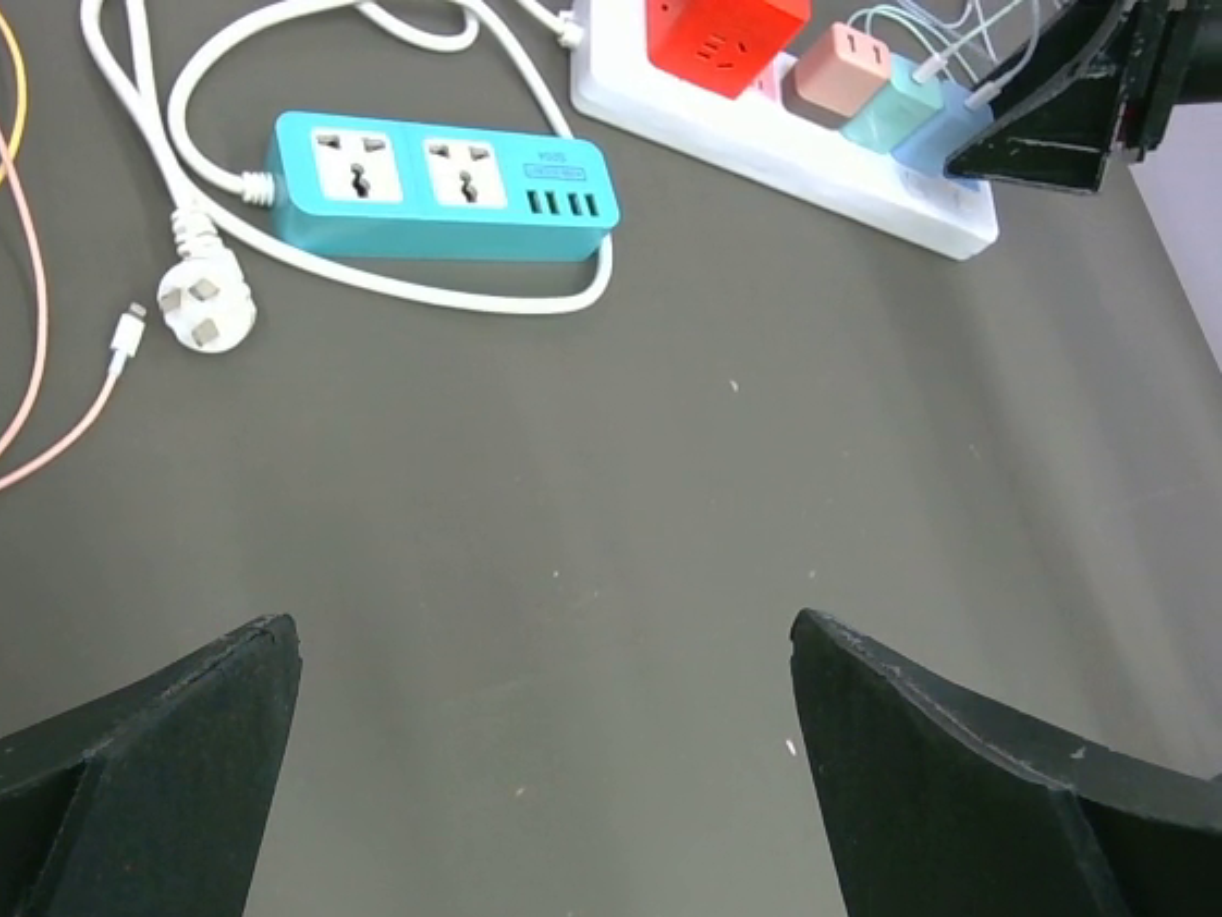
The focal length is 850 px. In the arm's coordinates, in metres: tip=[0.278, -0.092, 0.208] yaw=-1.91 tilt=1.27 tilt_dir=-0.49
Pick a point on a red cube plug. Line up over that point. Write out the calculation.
Red cube plug: pixel (715, 44)
Going straight down, the gripper lands at: (329, 744)
Offset right in the picture ~ 0.152 m
Offset up in the picture ~ 0.351 m
Picture right, in the arm's axes = (cos(yaw), sin(yaw)) = (cos(-1.91), sin(-1.91)) = (-0.333, -0.943)
Picture up, in the arm's axes = (-sin(yaw), cos(yaw)) = (0.943, -0.333)
Move = offset right * picture right + offset up * picture up = 0.152 * (-0.333, -0.943) + 0.351 * (0.943, -0.333) = (0.280, -0.260) m
Goal = tip + move = (0.278, -0.092) + (0.280, -0.260) = (0.558, -0.352) m
Length of the move = sqrt(0.280**2 + (-0.260)**2) = 0.382 m
Lined up already (within 0.02 m)? 0.382 >= 0.02, so no
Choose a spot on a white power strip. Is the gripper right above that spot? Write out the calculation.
White power strip: pixel (746, 136)
Going straight down, the gripper lands at: (329, 744)
Offset right in the picture ~ 0.192 m
Offset up in the picture ~ 0.335 m
Picture right, in the arm's axes = (cos(yaw), sin(yaw)) = (cos(-1.91), sin(-1.91)) = (-0.333, -0.943)
Picture up, in the arm's axes = (-sin(yaw), cos(yaw)) = (0.943, -0.333)
Move = offset right * picture right + offset up * picture up = 0.192 * (-0.333, -0.943) + 0.335 * (0.943, -0.333) = (0.252, -0.293) m
Goal = tip + move = (0.278, -0.092) + (0.252, -0.293) = (0.530, -0.385) m
Length of the move = sqrt(0.252**2 + (-0.293)**2) = 0.386 m
Lined up (within 0.02 m)? 0.386 >= 0.02, so no
